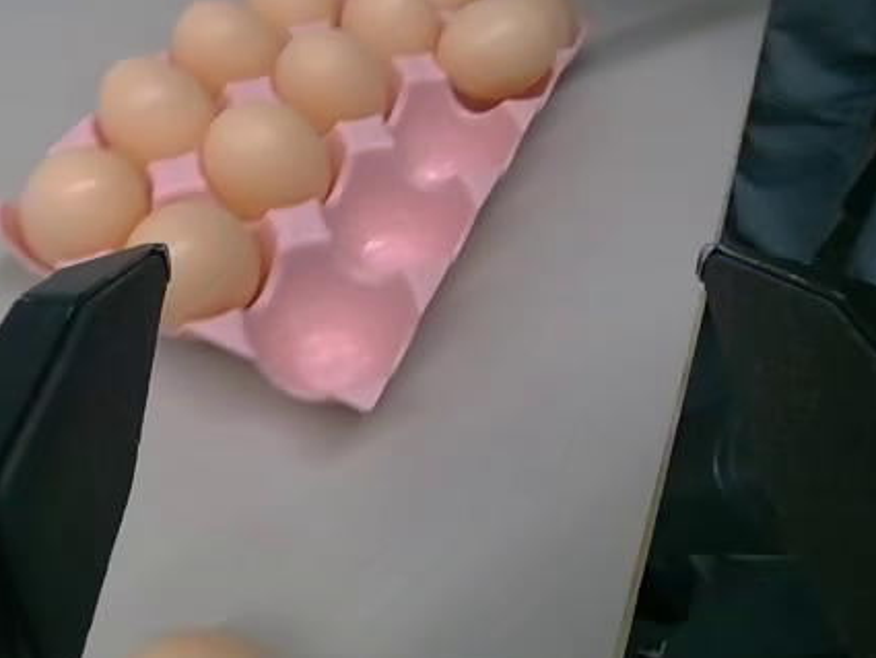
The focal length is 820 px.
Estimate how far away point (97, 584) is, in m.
0.078
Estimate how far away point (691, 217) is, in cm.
28.9
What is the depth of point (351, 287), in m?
0.238
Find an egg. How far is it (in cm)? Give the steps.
Location: (85, 194)
Edge pixels: (19, 218), (145, 185)
Size in the image = √((145 - 19)² + (218 - 185)²) = 130 px
Actual size ≈ 3.7 cm
Distance from the camera = focal length · actual size / size in the image = 820 · 3.7 / 130 = 23.3 cm
